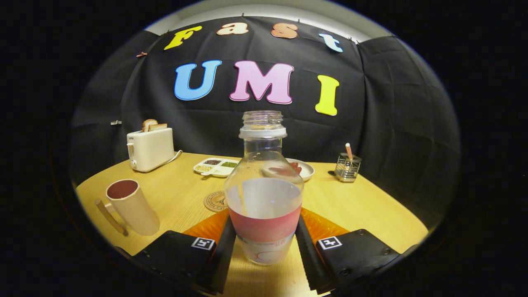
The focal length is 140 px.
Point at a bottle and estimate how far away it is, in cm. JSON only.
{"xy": [265, 184], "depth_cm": 8.4}
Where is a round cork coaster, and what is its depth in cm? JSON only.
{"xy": [215, 202], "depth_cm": 24.8}
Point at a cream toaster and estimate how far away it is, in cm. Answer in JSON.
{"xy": [154, 155], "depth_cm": 41.7}
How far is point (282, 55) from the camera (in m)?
0.618
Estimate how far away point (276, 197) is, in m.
0.084
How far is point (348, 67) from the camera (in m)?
0.650
